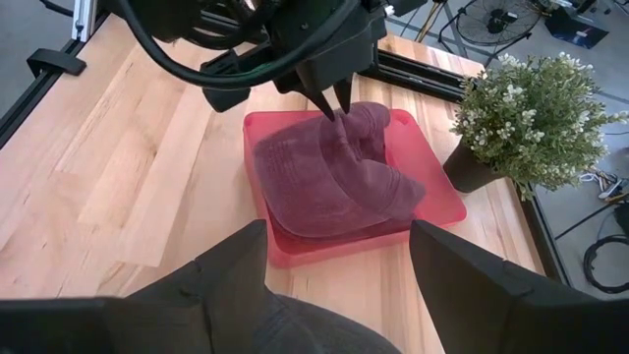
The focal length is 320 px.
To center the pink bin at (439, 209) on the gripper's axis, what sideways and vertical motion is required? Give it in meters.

Right: 0.150 meters, down: 0.120 meters

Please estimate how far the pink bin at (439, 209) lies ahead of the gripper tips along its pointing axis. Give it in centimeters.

Around 26.5 centimeters

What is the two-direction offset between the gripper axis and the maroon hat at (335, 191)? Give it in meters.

Right: 0.014 meters, down: 0.076 meters

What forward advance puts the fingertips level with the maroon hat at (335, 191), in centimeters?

Around 22.1 centimeters

